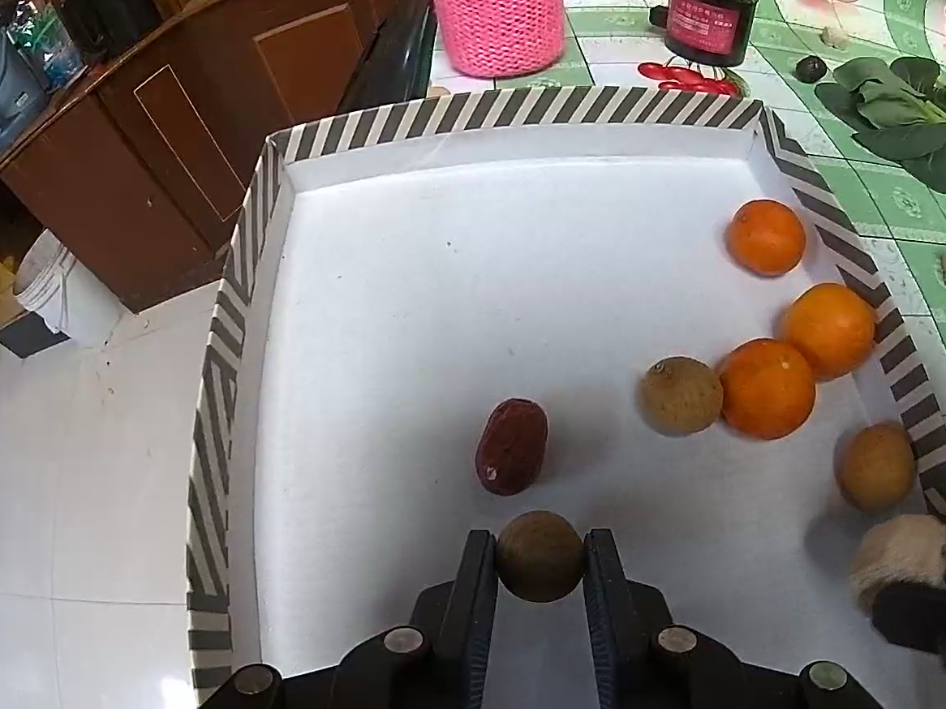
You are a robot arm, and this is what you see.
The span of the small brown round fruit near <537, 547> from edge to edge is 2.0 centimetres.
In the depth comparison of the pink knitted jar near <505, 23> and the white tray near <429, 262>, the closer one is the white tray.
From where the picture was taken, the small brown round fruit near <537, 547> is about 10.9 centimetres away.
